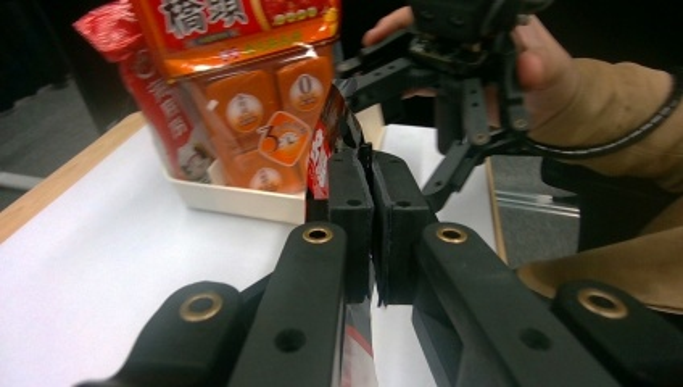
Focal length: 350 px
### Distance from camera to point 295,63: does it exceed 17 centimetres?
Yep.

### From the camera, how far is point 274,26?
32.2 centimetres.

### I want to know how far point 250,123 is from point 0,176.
174.5 centimetres.

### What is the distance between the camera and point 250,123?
34.1 centimetres.

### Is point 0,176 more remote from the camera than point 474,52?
Yep.

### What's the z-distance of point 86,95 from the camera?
129.0 centimetres.

